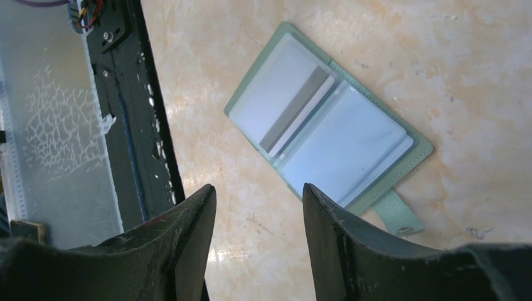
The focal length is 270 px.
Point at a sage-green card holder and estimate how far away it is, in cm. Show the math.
Position in the image: (335, 141)
Opposite edges: (248, 71), (406, 205)
Size in the image = √((406 − 248)² + (205 − 71)²) = 207 px
Actual size ≈ 17.6 cm
Depth = focal length × actual size ÷ size in the image = 270 × 17.6 ÷ 207 = 23.0 cm
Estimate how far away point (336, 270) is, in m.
0.083
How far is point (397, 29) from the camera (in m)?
0.194
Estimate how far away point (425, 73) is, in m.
0.186
